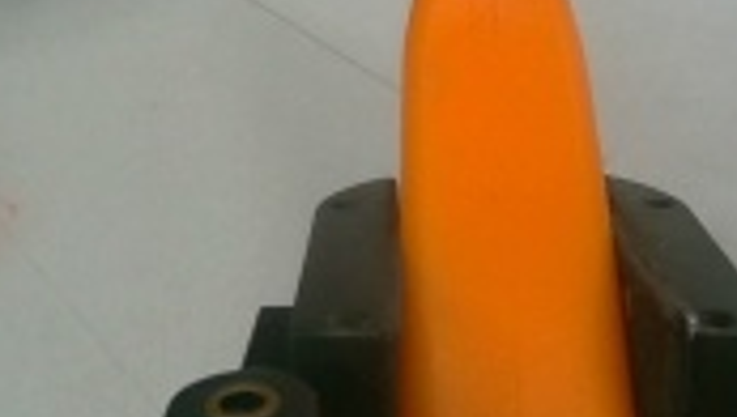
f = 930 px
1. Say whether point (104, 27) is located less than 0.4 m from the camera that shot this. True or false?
True
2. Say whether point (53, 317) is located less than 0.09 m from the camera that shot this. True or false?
False
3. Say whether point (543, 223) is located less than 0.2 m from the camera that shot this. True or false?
True
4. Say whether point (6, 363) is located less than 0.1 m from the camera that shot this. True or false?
False
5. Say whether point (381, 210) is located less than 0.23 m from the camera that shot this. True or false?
True
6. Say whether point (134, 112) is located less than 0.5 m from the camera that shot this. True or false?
True
